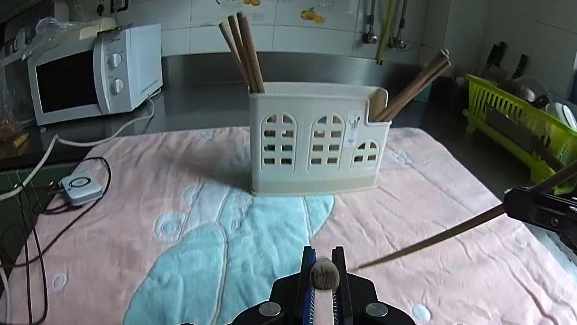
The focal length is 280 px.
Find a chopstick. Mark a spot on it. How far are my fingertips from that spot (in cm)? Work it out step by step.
Where the fingertips would meet: pixel (324, 257), depth ≈ 13.1 cm
Chopstick: pixel (324, 274), depth ≈ 10.4 cm
Forward = object depth − fingertip depth = 10.4 − 13.1 = -2.7 cm
Right of the fingertips ≈ 0.0 cm
Down from the fingertips ≈ 0.0 cm
Total distance = √(forward² + right² + down²) = √((-2.7)² + 0.0² + 0.0²) = 2.7 cm
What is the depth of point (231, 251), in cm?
28.7
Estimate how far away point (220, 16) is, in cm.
84.9
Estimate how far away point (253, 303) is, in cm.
23.8
